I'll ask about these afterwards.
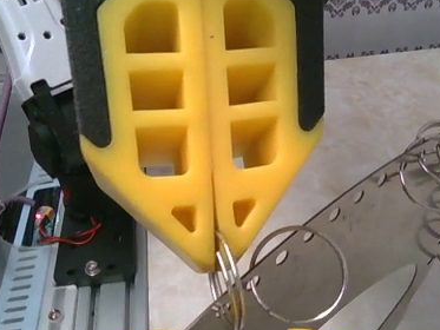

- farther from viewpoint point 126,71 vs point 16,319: point 16,319
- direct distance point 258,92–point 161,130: 2.5 centimeters
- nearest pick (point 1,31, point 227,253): point 227,253
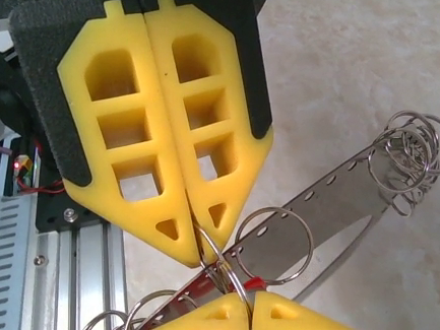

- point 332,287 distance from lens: 34.7 centimeters
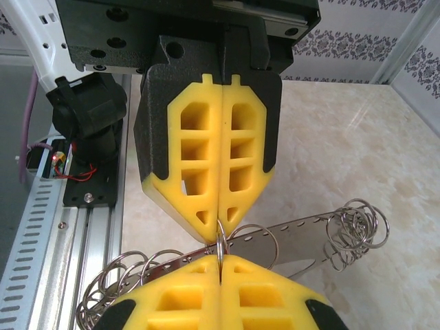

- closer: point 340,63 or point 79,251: point 79,251
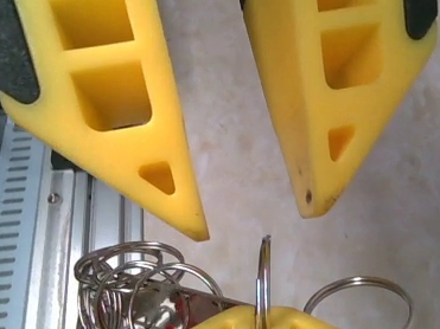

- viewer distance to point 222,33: 53.4 centimeters
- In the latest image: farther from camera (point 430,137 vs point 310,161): point 430,137
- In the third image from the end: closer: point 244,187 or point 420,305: point 244,187
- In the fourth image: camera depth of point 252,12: 11.2 centimeters
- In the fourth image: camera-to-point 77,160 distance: 7.8 centimeters
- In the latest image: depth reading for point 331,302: 37.5 centimeters
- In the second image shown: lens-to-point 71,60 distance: 8.8 centimeters
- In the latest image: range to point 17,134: 45.9 centimeters
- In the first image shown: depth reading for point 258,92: 10.3 centimeters
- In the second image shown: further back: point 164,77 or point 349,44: point 349,44
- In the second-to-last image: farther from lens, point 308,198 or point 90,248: point 308,198
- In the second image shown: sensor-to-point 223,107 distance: 10.3 centimeters
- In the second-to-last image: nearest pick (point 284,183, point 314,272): point 314,272
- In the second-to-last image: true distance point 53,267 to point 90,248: 4.5 centimeters
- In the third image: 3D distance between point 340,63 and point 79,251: 78.3 centimeters
